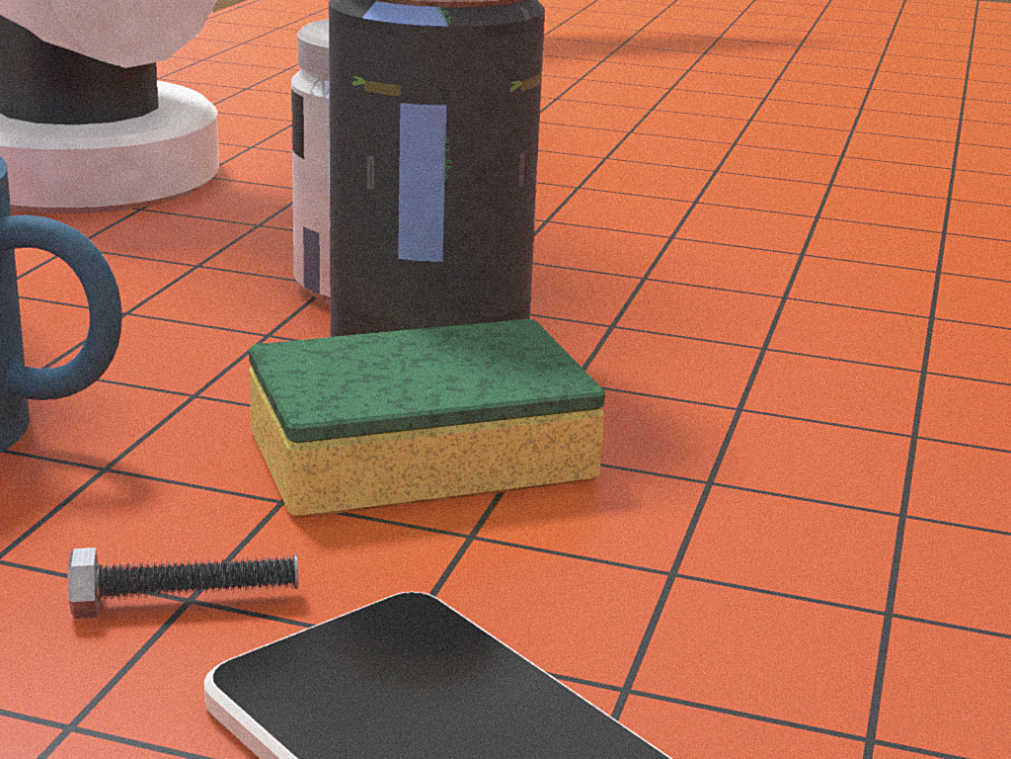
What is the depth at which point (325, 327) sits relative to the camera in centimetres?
59.9

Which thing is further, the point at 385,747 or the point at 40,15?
the point at 40,15

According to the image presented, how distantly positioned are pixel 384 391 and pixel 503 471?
4.3cm

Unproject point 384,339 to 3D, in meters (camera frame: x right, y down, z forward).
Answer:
(-0.039, -0.013, 0.508)

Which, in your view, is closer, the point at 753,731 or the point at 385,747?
the point at 385,747

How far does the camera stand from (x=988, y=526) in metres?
0.473

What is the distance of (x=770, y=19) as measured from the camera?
1229 millimetres

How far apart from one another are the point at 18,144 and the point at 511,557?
370mm

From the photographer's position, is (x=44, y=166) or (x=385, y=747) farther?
(x=44, y=166)

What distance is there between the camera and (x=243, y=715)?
1.175ft

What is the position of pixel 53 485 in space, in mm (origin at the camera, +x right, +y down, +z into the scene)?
(-136, 32, 473)

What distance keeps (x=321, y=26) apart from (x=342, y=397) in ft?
0.653

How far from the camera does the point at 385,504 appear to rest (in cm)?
46.6

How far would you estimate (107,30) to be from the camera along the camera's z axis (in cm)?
69.2

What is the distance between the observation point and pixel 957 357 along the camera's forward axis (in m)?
0.596

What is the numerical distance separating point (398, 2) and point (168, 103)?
0.295 meters

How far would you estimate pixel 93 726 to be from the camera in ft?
1.197
